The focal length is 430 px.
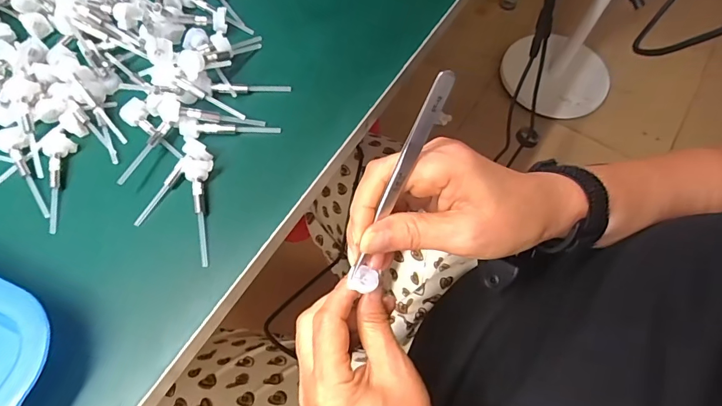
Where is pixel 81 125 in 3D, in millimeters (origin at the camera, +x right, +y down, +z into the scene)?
(-195, -54, 298)

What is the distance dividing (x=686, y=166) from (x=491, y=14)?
1153mm

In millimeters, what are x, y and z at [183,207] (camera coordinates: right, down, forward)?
(-114, 3, 276)

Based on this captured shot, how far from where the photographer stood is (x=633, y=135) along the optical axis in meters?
1.19

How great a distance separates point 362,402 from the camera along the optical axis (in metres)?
0.24

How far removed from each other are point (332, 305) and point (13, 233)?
20.9cm

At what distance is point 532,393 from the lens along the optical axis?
278 mm

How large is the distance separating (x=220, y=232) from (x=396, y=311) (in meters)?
0.25

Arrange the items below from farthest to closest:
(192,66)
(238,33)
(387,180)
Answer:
(238,33) > (192,66) > (387,180)

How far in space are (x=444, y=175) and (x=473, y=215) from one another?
28 millimetres

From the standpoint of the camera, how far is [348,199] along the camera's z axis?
0.58m

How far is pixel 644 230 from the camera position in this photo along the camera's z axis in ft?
1.00

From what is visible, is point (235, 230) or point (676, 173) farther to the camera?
point (676, 173)

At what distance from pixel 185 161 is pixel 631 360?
282 mm

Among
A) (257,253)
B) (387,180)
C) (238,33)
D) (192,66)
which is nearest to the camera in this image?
(387,180)

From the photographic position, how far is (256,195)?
28.5 cm

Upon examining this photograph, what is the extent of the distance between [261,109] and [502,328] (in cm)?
25.1

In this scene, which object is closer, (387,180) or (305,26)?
(387,180)

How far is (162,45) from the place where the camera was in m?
0.30

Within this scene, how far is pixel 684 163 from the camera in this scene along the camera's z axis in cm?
33.0

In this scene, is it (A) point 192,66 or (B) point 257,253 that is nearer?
(B) point 257,253

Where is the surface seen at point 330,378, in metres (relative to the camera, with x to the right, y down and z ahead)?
(-0.017, 0.096, 0.237)

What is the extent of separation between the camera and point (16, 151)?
28.5 cm
